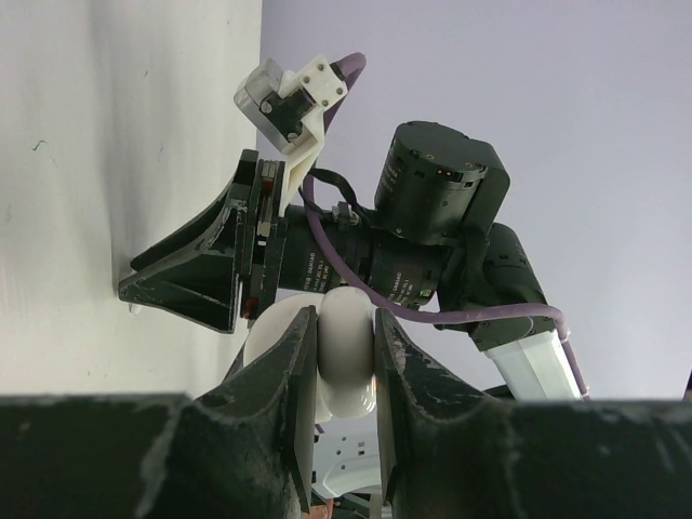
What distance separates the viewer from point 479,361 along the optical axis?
804 mm

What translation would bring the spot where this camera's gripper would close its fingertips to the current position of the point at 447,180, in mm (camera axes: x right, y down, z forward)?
(52, -61, 74)

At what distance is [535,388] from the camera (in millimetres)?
323

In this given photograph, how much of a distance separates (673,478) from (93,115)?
11.19 inches

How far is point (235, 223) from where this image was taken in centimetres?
23.5

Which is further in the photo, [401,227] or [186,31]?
[186,31]

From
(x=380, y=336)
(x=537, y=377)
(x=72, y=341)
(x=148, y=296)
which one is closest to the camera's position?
(x=380, y=336)

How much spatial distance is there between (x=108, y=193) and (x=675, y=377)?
102.0 centimetres

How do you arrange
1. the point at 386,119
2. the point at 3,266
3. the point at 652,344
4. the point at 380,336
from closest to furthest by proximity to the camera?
1. the point at 380,336
2. the point at 3,266
3. the point at 386,119
4. the point at 652,344

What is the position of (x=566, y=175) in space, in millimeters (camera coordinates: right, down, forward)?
(381, -148, 749)

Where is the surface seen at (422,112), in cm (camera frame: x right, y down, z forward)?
(11.9, -25.1, 72.4)

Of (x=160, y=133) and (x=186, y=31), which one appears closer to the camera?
(x=160, y=133)

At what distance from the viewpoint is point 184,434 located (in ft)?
0.108

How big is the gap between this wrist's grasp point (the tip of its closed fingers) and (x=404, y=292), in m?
0.132

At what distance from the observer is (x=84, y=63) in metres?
0.225

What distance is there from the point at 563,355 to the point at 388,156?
0.204m

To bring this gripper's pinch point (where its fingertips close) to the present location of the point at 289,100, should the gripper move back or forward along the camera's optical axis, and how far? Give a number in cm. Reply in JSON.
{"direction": "forward", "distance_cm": 6.0}

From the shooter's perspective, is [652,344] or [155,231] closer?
[155,231]

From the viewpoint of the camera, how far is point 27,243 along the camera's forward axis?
0.194 metres

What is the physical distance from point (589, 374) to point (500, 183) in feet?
2.488

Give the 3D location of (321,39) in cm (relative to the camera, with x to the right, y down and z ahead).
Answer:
(-5.2, -36.7, 70.1)

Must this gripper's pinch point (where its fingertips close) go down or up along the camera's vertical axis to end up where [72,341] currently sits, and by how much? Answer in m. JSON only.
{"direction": "down", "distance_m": 0.027}

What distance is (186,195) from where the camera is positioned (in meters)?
0.392

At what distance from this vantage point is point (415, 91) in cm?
72.0

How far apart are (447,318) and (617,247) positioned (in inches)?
26.79

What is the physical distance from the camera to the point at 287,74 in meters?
0.210

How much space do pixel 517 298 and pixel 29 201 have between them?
0.266m
